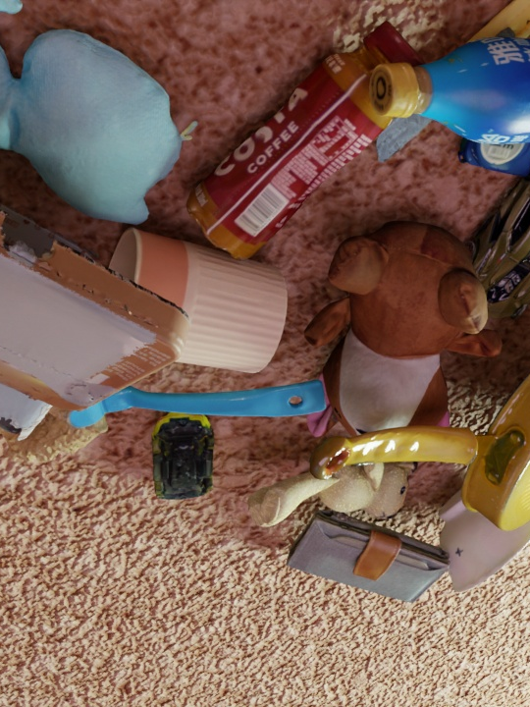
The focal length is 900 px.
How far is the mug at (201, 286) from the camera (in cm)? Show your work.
Endpoints: (109, 265), (286, 316)
Real size ~ 12.8 cm
Size in the image = sqrt((286 - 109)**2 + (316 - 265)**2) = 184 px
Distance = focal length * real size / size in the image = 900 * 12.8 / 184 = 62.6 cm
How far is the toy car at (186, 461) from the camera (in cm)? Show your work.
Endpoints: (182, 413), (182, 499)
Real size ~ 7.0 cm
Size in the image = 499 - 413 = 86 px
Distance = focal length * real size / size in the image = 900 * 7.0 / 86 = 73.3 cm
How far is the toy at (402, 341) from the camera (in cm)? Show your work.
Endpoints: (402, 221), (402, 427)
Real size ~ 15.4 cm
Size in the image = 427 - 221 = 206 px
Distance = focal length * real size / size in the image = 900 * 15.4 / 206 = 67.3 cm
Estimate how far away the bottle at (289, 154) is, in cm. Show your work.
Endpoints: (207, 240), (408, 42)
Real size ~ 18.2 cm
Size in the image = sqrt((408 - 207)**2 + (240 - 42)**2) = 282 px
Distance = focal length * real size / size in the image = 900 * 18.2 / 282 = 58.1 cm
